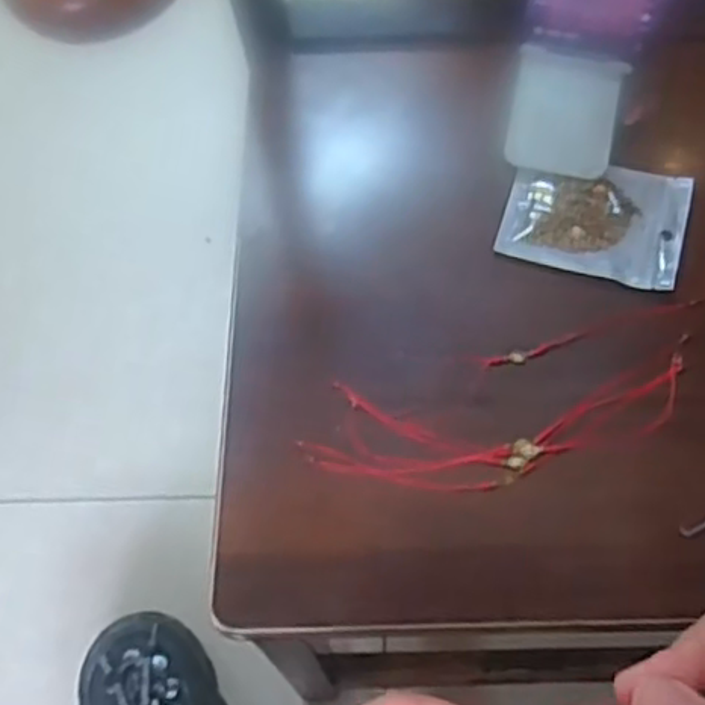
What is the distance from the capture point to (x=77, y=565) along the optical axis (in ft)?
2.792

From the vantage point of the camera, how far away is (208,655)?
822 mm

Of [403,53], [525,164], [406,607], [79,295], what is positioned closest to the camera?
[406,607]

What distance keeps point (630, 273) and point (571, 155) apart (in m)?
0.083

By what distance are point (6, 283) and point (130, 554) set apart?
0.350 meters

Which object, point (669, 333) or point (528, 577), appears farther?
point (669, 333)

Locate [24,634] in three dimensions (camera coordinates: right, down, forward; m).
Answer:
(-0.291, 0.252, 0.836)

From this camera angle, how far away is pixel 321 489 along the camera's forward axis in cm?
47.4

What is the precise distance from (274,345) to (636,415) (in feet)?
0.668

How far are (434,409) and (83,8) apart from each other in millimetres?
262

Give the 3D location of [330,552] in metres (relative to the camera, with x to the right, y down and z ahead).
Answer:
(-0.010, 0.101, 0.462)

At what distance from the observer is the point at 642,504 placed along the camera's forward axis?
45.9 centimetres

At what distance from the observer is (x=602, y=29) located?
50.5cm

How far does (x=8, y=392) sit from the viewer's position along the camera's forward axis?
94.4cm

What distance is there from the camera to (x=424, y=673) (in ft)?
2.449

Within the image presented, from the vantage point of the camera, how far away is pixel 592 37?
0.509 metres

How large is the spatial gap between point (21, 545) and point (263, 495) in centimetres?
48.1

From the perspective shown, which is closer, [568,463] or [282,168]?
[568,463]

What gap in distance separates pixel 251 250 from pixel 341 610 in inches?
8.56

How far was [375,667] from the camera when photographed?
0.750 meters

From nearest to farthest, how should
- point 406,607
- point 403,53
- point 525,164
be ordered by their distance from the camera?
point 406,607, point 525,164, point 403,53

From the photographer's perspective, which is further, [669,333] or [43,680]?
[43,680]

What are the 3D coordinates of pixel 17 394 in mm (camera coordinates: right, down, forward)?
(-336, 41, 941)
